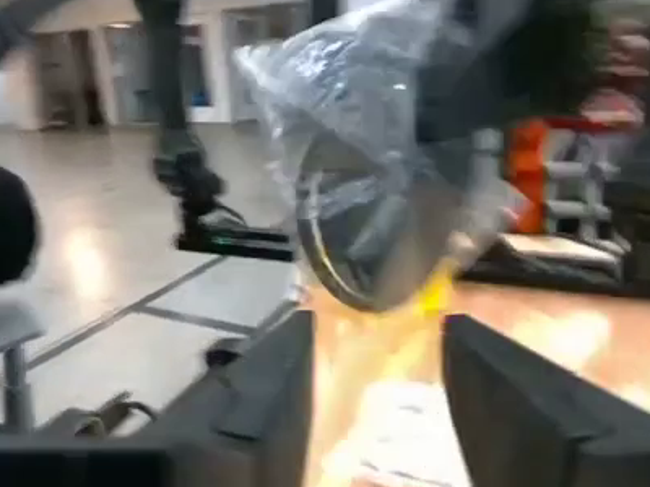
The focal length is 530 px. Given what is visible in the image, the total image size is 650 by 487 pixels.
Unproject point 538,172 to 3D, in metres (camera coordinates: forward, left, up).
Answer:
(2.308, -0.940, 0.311)

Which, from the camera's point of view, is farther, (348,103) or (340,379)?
(340,379)

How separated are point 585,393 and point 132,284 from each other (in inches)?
116.56

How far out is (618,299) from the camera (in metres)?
0.571

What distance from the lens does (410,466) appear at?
35.7 cm

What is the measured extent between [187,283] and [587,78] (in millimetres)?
2793

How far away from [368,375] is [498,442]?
39.5cm

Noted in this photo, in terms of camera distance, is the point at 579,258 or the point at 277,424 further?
the point at 579,258

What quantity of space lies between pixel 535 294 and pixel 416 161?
47.5cm

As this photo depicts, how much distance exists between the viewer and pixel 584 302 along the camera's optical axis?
1.863 feet

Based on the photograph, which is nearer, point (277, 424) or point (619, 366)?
point (277, 424)

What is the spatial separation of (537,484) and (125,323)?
2.540m

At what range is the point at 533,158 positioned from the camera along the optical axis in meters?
2.390

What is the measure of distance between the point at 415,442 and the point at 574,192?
79.86 inches

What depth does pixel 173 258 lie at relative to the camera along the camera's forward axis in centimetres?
316.3

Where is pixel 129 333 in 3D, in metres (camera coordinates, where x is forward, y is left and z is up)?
(2.313, 0.866, -0.399)

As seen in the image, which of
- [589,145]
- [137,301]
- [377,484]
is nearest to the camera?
[377,484]

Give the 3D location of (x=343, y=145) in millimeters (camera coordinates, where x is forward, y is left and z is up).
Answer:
(171, -6, 32)

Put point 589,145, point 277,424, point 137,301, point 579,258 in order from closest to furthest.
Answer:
point 277,424
point 579,258
point 589,145
point 137,301

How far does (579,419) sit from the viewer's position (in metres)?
0.062

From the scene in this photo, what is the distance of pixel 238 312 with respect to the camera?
2.457 m

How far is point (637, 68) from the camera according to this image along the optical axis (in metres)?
0.519

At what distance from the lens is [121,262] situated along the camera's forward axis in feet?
10.345
